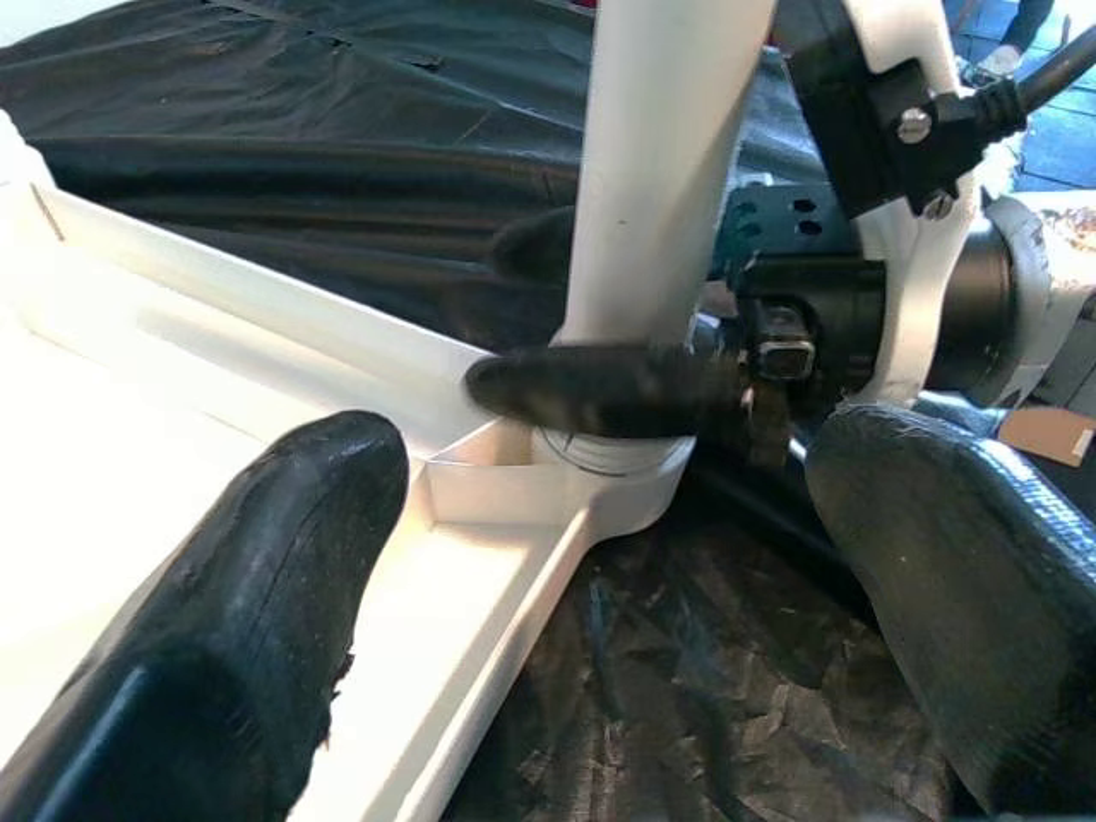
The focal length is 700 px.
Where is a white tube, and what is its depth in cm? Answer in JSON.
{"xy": [675, 60], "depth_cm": 15.9}
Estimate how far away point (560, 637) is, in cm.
21.2
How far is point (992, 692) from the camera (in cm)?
6.7
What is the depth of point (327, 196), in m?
0.403
